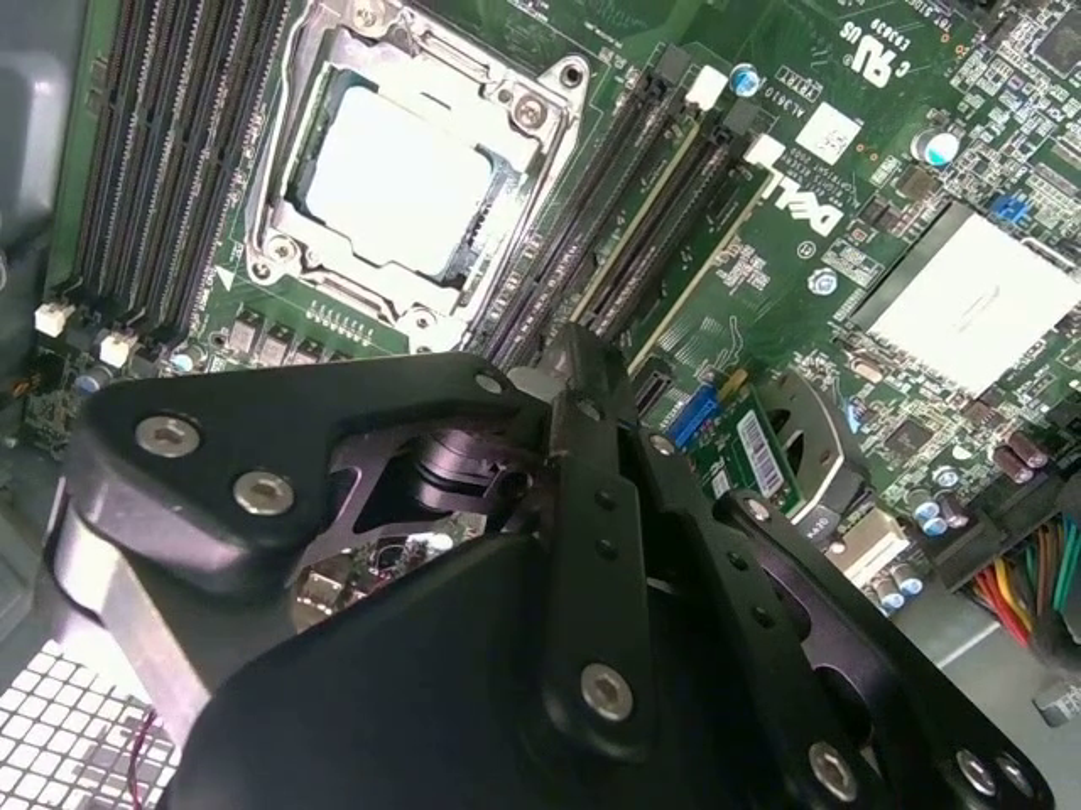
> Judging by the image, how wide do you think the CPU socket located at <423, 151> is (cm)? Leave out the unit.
7
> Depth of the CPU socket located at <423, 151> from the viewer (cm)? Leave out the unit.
18
